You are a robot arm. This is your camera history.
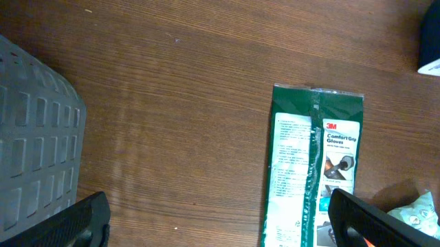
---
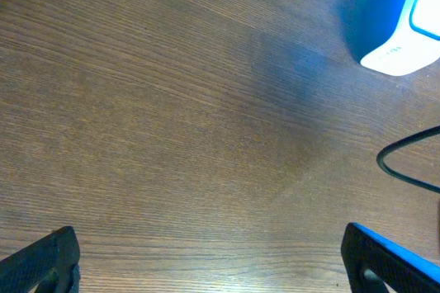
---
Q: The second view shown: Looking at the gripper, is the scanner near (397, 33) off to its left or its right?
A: Right
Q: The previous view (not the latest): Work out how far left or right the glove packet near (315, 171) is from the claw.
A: 5.3 inches to the right
